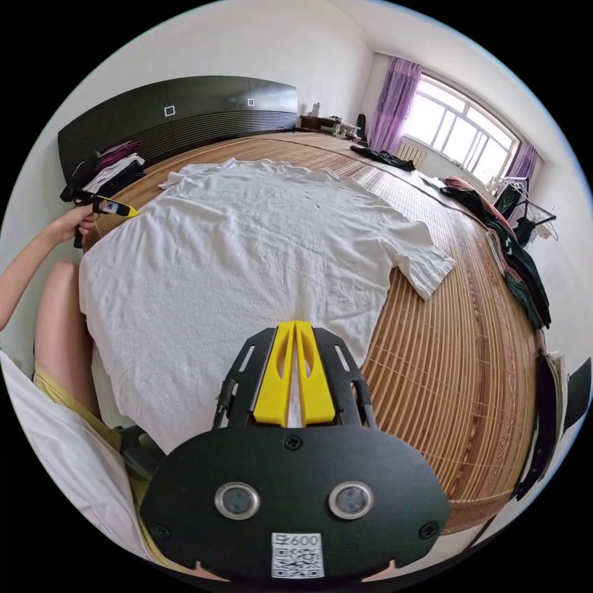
distance from camera to the point at x=443, y=374 (millimetres):
168
the point at x=403, y=225 observed depth (millimetres):
325
the point at x=216, y=327 distance from viewpoint (millimetres):
179
the point at x=143, y=283 observed depth (millimetres):
193
which nearer the point at x=356, y=370 vs the point at x=346, y=235:
point at x=356, y=370
depth of the point at x=427, y=290 (millimetres):
229
distance from the point at x=427, y=290 to the point at x=443, y=374 (millimetres):
130
true distance the point at x=143, y=283 to the point at x=403, y=225 (millimetres):
500
